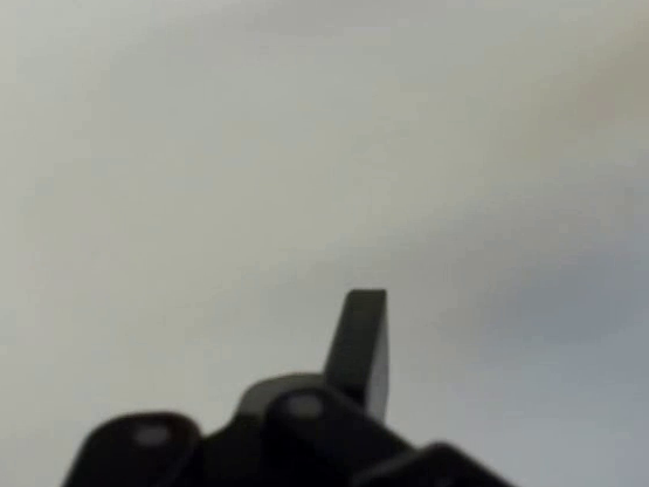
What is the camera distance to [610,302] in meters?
0.329

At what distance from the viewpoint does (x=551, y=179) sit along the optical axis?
305 millimetres

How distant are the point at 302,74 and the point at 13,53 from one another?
9.1cm

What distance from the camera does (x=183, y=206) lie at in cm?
31.6

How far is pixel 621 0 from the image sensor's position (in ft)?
0.895

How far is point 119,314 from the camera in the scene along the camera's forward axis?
33.8 cm

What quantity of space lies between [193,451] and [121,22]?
0.206 metres

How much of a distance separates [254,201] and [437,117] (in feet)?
0.237

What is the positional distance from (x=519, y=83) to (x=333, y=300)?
0.357 feet

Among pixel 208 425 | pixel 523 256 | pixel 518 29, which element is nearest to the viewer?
pixel 518 29

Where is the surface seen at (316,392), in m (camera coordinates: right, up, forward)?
(-0.001, -0.021, 0.120)

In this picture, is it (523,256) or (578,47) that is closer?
(578,47)

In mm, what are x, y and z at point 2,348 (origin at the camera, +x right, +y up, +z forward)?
(-120, -39, 347)

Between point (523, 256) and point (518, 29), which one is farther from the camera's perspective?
point (523, 256)

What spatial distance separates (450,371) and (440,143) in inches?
3.95

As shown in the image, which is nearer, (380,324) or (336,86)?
(380,324)

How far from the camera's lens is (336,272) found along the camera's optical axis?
1.070 ft

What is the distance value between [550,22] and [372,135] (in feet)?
0.235

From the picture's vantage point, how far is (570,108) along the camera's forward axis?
0.291 meters

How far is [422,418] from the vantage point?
1.178 feet

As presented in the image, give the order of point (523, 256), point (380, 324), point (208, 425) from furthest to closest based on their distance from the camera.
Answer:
point (208, 425), point (523, 256), point (380, 324)

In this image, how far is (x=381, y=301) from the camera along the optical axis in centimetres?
15.1

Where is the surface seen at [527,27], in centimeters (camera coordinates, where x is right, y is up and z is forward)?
(6.8, 7.2, 27.9)
